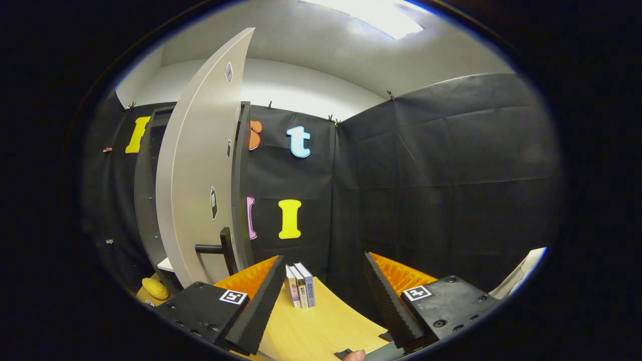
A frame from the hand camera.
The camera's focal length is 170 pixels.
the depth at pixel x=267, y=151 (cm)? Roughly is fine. About 109 cm.
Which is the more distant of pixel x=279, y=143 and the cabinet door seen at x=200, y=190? Pixel x=279, y=143.
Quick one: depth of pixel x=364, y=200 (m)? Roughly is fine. About 0.99 m.
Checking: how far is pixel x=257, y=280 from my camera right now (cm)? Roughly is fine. About 9 cm.
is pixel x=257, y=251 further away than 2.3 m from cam No.
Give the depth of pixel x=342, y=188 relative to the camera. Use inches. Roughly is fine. About 48 in.
